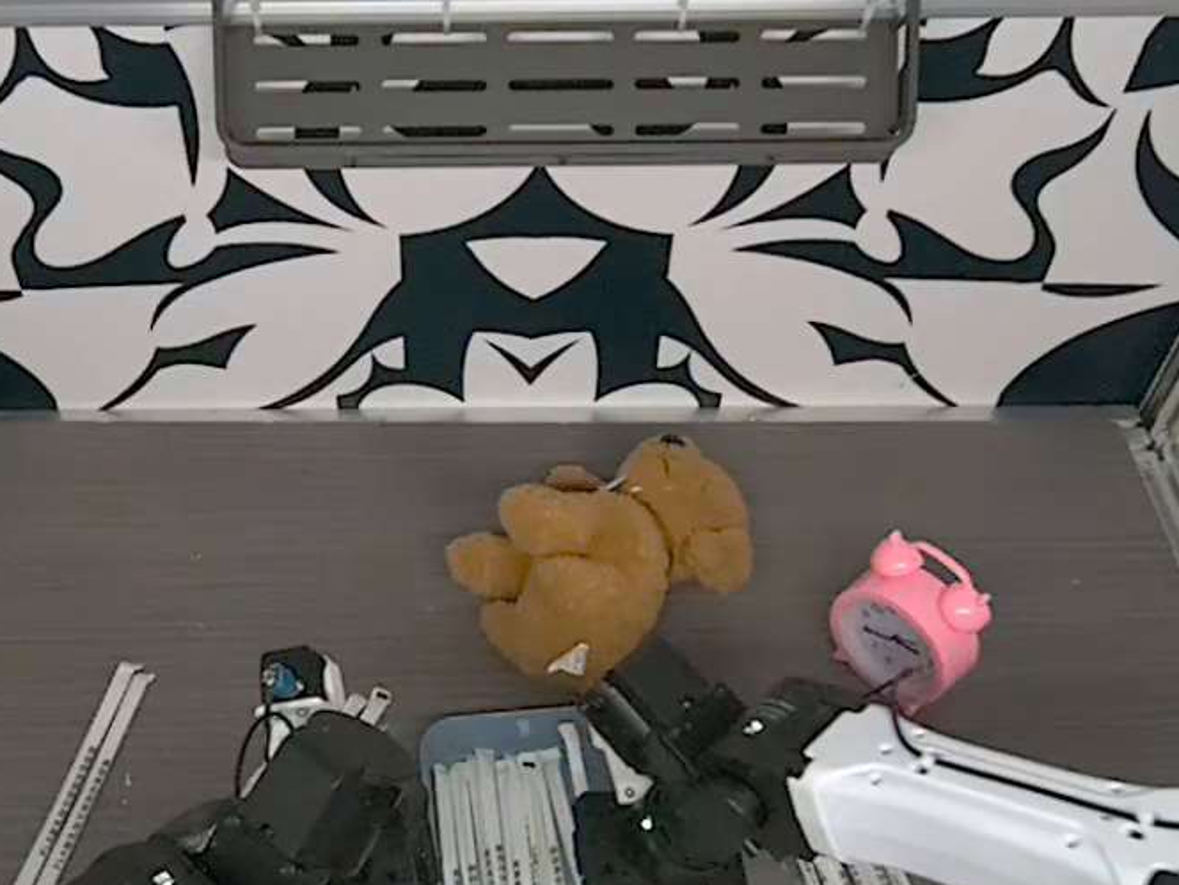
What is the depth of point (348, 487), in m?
1.28
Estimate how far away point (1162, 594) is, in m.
1.13
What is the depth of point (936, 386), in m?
1.26
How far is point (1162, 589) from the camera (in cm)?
113.0
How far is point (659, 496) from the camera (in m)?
1.06
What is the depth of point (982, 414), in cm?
129.1
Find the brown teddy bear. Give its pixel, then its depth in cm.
(576, 569), 97.6 cm
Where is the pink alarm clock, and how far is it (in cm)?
(908, 633), 99.3 cm
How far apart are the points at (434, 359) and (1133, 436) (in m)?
0.66
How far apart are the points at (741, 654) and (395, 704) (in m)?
0.28
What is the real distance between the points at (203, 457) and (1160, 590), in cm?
83.8
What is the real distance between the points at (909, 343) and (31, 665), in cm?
81.2
